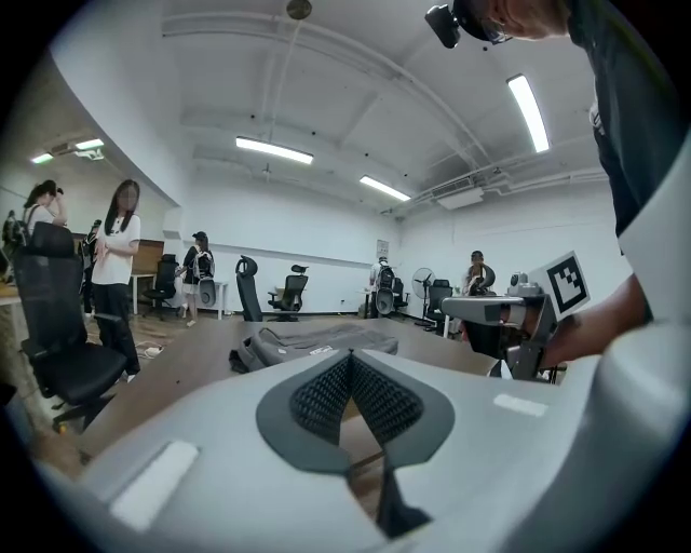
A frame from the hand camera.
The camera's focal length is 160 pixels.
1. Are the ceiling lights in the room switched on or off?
The ceiling lights are switched on.
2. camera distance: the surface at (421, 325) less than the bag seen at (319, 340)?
no
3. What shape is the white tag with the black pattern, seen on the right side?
The tag is square.
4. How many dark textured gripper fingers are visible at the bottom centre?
There are two gripper fingers.
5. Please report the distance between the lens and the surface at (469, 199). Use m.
~2.76m
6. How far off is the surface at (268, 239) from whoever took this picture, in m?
~3.23m
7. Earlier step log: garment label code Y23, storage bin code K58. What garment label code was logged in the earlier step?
Y23
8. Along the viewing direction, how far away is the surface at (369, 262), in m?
~4.50m
